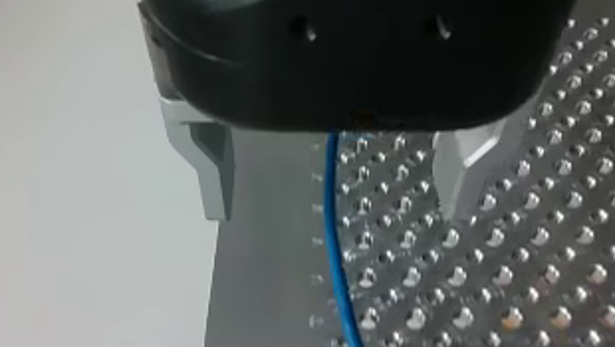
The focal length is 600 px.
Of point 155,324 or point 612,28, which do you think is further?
point 612,28

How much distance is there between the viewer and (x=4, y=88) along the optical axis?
43.5 centimetres

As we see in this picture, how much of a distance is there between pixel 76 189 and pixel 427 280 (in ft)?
0.734

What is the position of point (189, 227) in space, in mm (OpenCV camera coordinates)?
(-68, 31, 345)

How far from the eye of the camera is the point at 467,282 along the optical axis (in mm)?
272

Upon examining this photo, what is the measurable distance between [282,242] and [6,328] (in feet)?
0.530

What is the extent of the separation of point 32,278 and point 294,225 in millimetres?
159

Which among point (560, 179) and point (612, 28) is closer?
point (560, 179)

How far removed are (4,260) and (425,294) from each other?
24.2 cm

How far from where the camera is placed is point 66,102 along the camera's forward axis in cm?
41.9

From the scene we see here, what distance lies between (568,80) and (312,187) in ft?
0.522

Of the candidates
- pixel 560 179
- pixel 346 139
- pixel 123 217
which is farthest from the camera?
pixel 123 217

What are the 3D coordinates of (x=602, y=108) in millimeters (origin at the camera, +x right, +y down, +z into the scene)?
(158, -35, 329)

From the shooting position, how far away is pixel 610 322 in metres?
0.258

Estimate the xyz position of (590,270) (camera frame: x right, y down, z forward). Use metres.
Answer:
(0.126, 0.043, 0.273)

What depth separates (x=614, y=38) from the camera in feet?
1.187

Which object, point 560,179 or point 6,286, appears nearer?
point 560,179

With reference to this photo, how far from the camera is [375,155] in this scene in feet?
1.053

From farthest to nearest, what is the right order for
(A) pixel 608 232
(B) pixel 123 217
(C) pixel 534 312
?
1. (B) pixel 123 217
2. (A) pixel 608 232
3. (C) pixel 534 312

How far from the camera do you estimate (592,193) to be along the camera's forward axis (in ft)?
0.972

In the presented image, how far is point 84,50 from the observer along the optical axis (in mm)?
452

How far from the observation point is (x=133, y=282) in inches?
12.97

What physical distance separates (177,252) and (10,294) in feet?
0.317
